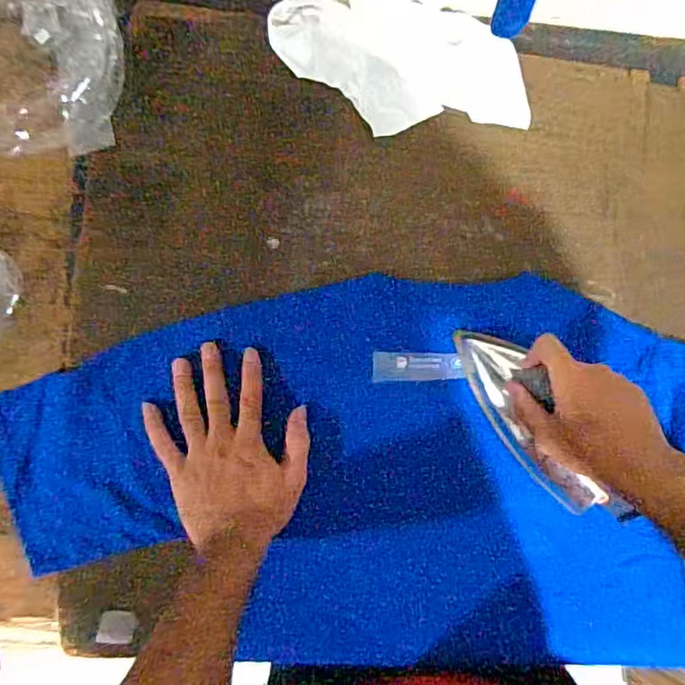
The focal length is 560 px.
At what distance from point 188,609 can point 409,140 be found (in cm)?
46.5

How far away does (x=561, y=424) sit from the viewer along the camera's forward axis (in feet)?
1.403

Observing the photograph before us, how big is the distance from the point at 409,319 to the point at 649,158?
12.45 inches

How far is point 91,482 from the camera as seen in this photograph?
0.521 m

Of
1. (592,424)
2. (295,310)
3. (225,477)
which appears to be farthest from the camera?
(295,310)

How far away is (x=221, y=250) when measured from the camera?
1.825 feet

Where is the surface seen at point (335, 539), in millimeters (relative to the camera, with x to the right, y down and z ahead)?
(-5, 180, 514)

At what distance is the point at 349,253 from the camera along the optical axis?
1.827ft

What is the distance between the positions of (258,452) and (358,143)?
31.4 cm

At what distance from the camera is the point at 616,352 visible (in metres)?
0.541

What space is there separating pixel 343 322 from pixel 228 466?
16.8 centimetres

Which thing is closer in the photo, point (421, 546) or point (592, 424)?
point (592, 424)

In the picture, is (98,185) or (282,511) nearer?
(282,511)

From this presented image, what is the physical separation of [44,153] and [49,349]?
17.7cm

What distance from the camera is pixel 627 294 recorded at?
567mm

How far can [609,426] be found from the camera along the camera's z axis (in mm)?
406

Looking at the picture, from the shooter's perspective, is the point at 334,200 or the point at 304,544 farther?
the point at 334,200

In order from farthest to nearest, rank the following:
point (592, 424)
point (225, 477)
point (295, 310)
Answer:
1. point (295, 310)
2. point (225, 477)
3. point (592, 424)

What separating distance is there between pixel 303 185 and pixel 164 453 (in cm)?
28.3

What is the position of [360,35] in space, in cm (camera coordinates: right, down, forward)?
(1.9, -30.2, 55.9)

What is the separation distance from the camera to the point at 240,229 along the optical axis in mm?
557

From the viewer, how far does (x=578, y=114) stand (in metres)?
0.581

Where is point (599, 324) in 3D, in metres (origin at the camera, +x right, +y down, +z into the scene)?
(0.261, -0.018, 0.551)
